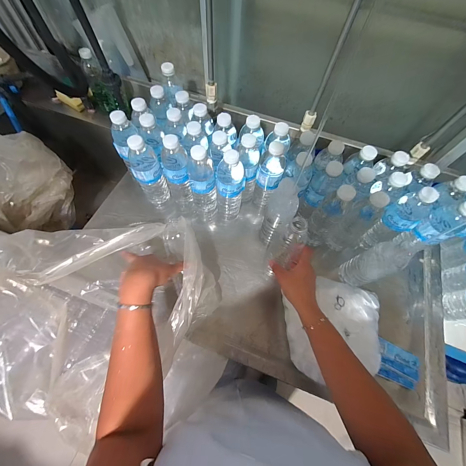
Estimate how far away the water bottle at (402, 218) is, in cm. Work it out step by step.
Opposite edges: (357, 246), (439, 193)
Real size ≈ 22.2 cm
Size in pixels = √((439 - 357)² + (246 - 193)²) = 98 px
Focal length ≈ 230 px
Distance from the camera = focal length · real size / size in pixels = 230 · 22.2 / 98 = 52.1 cm
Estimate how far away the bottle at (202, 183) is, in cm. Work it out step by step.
Opposite edges: (198, 144), (207, 221)
Real size ≈ 18.6 cm
Size in pixels = √((207 - 198)² + (221 - 144)²) = 78 px
Distance from the camera = focal length · real size / size in pixels = 230 · 18.6 / 78 = 54.8 cm
